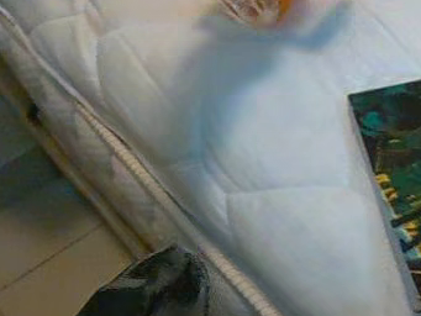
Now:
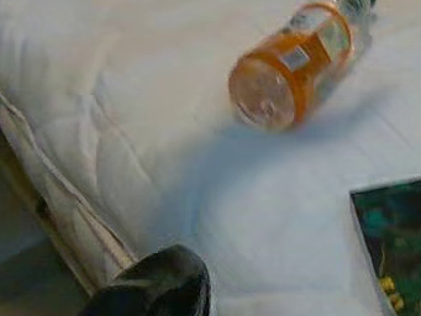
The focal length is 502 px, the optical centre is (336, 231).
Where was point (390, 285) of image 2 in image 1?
[385, 180]
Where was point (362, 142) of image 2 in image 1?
[358, 46]
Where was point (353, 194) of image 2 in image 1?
[351, 97]
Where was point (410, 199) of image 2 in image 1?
[403, 101]
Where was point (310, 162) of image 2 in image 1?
[309, 65]
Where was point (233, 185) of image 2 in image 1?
[236, 89]
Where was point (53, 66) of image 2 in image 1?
out of view
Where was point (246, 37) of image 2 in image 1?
out of view
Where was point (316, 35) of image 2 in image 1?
out of view
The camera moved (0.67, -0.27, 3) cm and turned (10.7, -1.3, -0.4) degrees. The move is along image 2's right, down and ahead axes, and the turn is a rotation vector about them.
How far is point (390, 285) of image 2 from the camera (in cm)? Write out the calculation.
Same point in image 1: (385, 180)
Lens distortion: small
Without the rotation = (385, 180) rotated by (-10.7, 1.3, 0.4) degrees = (397, 274)
Parallax in y = 274 - 285 = -11 px
Pixels from centre = 274 - 231 = 43 px
Depth = (focal length · move down - pixels from centre · move ahead) / parallax = (502 · (-0.27) - 43 · 3) / (-11) = (-135.54 - 129) / (-11) = -264.54 / (-11) = 24.0 cm
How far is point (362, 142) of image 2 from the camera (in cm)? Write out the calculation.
Same point in image 1: (358, 46)
Lens distortion: small
Without the rotation = (358, 46) rotated by (-10.7, 1.3, 0.4) degrees = (369, 147)
Parallax in x = 369 - 362 = 7 px, too small to triangulate
Depth by eye ≈ 33.0 cm
